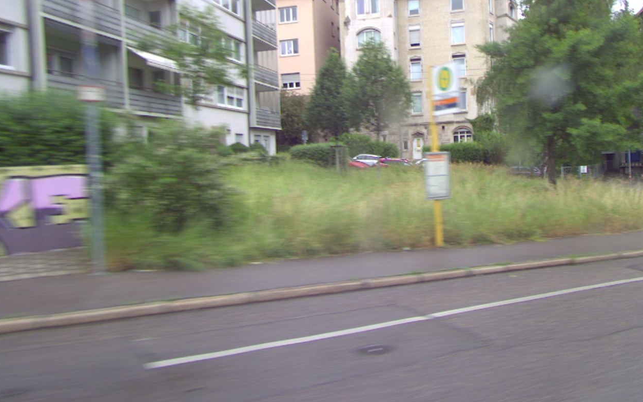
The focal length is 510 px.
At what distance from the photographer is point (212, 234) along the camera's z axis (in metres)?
8.95

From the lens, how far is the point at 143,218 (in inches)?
305

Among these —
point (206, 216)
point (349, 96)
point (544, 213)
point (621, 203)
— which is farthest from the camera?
point (349, 96)

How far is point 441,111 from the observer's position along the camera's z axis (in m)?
9.26

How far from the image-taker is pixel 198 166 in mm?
8614

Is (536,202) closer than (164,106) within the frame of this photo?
Yes

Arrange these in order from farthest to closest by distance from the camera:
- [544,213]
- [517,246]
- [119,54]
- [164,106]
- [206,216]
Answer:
[164,106] > [119,54] > [544,213] > [517,246] > [206,216]

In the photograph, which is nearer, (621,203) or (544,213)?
(544,213)

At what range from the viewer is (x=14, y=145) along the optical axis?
813cm

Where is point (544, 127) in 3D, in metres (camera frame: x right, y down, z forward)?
(7.49, -2.35, 16.32)

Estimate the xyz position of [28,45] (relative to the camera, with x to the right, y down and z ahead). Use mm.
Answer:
(-9616, -4954, 17291)

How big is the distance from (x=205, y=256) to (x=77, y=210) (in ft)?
6.88

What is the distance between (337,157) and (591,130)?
642 inches

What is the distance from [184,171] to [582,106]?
14.0 meters

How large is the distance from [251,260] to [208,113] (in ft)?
71.2

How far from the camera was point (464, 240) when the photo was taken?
1021cm

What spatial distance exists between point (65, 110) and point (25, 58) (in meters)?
10.9

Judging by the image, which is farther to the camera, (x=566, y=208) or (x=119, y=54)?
(x=119, y=54)

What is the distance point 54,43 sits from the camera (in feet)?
65.8

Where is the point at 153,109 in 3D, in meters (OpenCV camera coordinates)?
(-7.50, -3.98, 23.25)

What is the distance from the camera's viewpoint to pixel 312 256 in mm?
8714

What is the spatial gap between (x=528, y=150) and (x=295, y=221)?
34.9 ft

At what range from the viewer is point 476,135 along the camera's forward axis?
1671 inches
